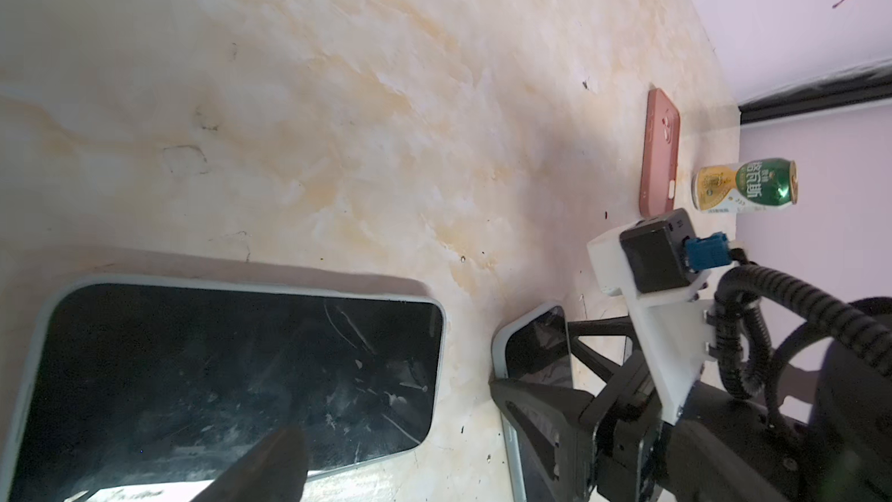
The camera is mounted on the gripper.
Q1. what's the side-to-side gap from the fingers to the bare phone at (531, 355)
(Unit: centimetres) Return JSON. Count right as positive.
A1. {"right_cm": 3.3}

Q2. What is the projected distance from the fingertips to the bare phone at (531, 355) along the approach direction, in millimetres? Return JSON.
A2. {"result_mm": 138}

